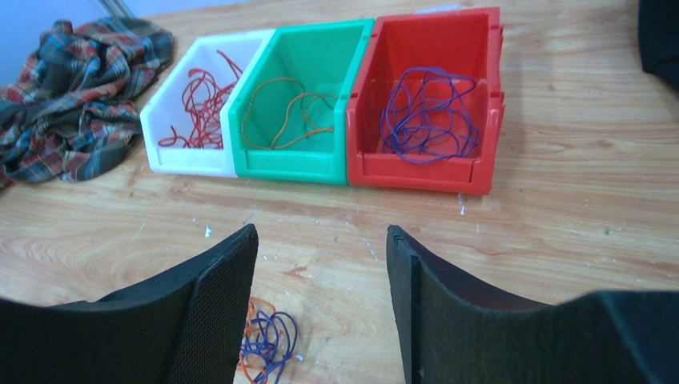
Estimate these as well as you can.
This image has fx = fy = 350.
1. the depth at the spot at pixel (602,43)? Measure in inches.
Close to 14.4 in.
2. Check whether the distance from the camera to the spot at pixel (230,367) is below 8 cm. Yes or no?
no
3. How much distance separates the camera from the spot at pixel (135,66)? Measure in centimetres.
It's about 56.0 cm away.
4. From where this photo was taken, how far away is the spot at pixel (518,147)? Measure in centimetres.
Estimated at 32.0 cm.
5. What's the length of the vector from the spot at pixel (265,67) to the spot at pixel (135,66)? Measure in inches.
roughly 12.7 in
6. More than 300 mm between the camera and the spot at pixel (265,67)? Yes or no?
yes
